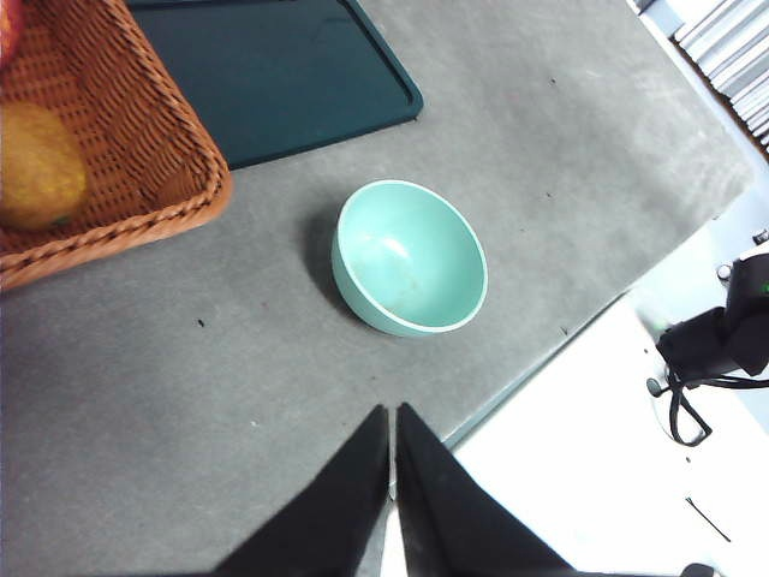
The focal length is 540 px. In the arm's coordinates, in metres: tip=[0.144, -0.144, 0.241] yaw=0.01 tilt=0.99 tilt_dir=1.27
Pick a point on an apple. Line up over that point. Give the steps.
Apple: pixel (12, 35)
Going straight down, the gripper lands at: (220, 549)
Offset right in the image ≈ -0.171 m
Offset up in the image ≈ 0.247 m
Image right, in the arm's axes = (cos(yaw), sin(yaw)) = (cos(0.01), sin(0.01)) = (1.000, 0.010)
Image up, in the arm's axes = (-sin(yaw), cos(yaw)) = (-0.010, 1.000)
Move = offset right × image right + offset up × image up = -0.171 × (1.000, 0.010) + 0.247 × (-0.010, 1.000) = (-0.173, 0.245) m
Goal = tip + move = (0.144, -0.144) + (-0.173, 0.245) = (-0.029, 0.101) m
Length of the move = √((-0.173)² + 0.245²) = 0.300 m
Lined up before moving (within 0.02 m)? 0.300 ≥ 0.02, so no
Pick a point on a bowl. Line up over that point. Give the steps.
Bowl: pixel (406, 255)
Going straight down, the gripper lands at: (220, 549)
Offset right in the image ≈ 0.104 m
Offset up in the image ≈ 0.214 m
Image right, in the arm's axes = (cos(yaw), sin(yaw)) = (cos(0.01), sin(0.01)) = (1.000, 0.010)
Image up, in the arm's axes = (-sin(yaw), cos(yaw)) = (-0.010, 1.000)
Move = offset right × image right + offset up × image up = 0.104 × (1.000, 0.010) + 0.214 × (-0.010, 1.000) = (0.102, 0.215) m
Goal = tip + move = (0.144, -0.144) + (0.102, 0.215) = (0.246, 0.071) m
Length of the move = √(0.102² + 0.215²) = 0.238 m
Lined up before moving (within 0.02 m)? 0.238 ≥ 0.02, so no
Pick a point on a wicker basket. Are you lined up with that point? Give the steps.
Wicker basket: pixel (87, 65)
Going straight down, the gripper lands at: (220, 549)
Offset right in the image ≈ -0.139 m
Offset up in the image ≈ 0.274 m
Image right, in the arm's axes = (cos(yaw), sin(yaw)) = (cos(0.01), sin(0.01)) = (1.000, 0.010)
Image up, in the arm's axes = (-sin(yaw), cos(yaw)) = (-0.010, 1.000)
Move = offset right × image right + offset up × image up = -0.139 × (1.000, 0.010) + 0.274 × (-0.010, 1.000) = (-0.142, 0.273) m
Goal = tip + move = (0.144, -0.144) + (-0.142, 0.273) = (0.002, 0.129) m
Length of the move = √((-0.142)² + 0.273²) = 0.308 m
Lined up (within 0.02 m)? 0.308 ≥ 0.02, so no
